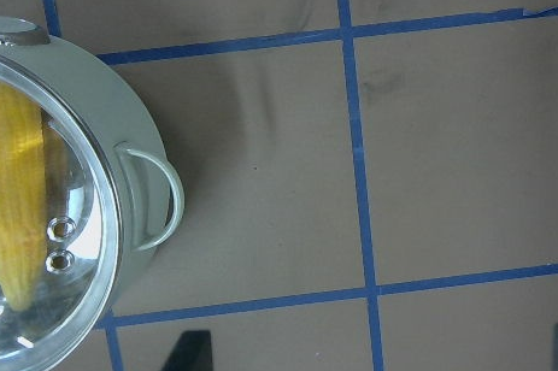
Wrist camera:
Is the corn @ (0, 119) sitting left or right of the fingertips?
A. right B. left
B
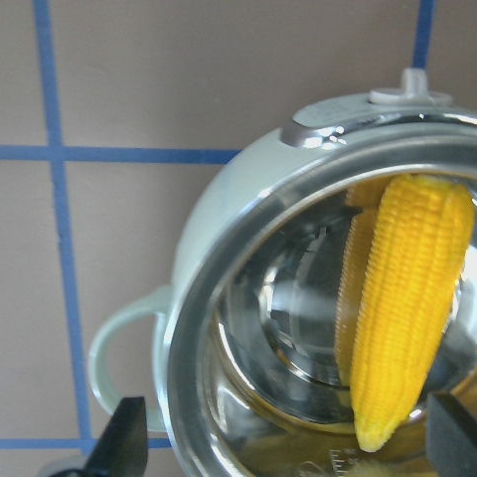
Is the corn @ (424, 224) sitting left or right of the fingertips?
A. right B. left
A
